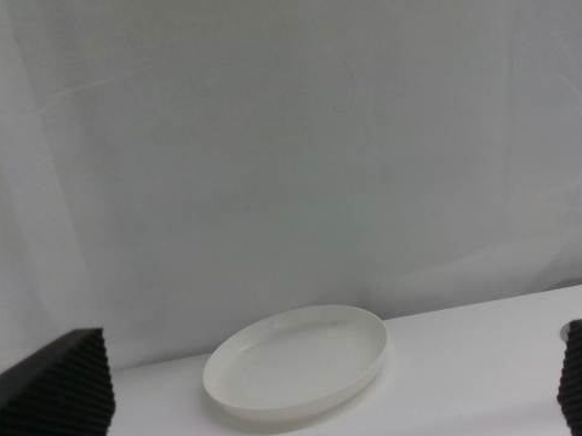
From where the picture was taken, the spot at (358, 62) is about 551mm away.
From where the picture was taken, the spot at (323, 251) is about 605mm away.
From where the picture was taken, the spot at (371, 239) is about 602mm away.
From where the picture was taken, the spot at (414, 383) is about 472mm away.
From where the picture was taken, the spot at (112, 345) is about 627mm away.
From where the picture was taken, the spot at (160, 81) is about 555mm away.
